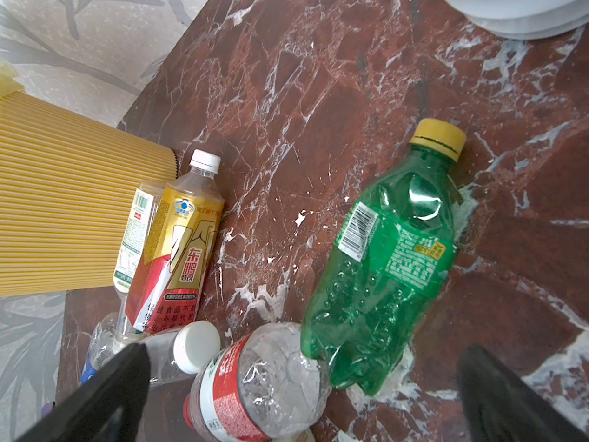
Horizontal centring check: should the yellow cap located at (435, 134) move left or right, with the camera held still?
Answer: left
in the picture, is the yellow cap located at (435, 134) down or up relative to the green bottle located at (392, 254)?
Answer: up
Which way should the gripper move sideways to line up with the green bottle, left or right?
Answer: right
